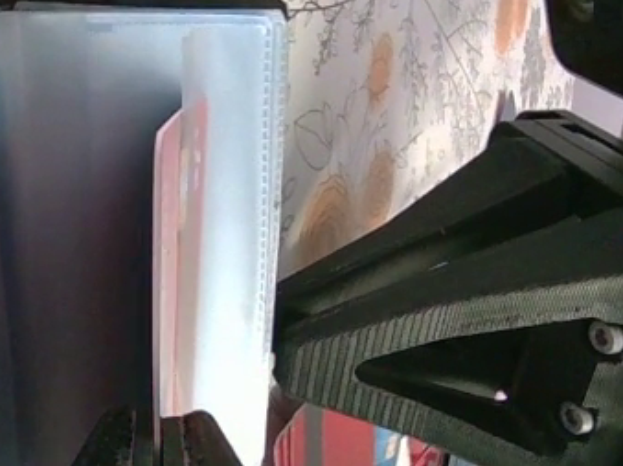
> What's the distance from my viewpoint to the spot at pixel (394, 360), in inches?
7.4 in
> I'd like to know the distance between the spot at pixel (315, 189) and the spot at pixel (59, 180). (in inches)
4.0 in
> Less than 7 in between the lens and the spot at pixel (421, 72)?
no
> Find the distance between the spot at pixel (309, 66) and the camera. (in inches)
7.4 in
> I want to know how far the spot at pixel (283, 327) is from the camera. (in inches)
6.8 in
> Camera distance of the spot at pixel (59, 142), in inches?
4.2 in
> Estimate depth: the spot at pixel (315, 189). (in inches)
8.1 in
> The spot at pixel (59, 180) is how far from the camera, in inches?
4.3 in
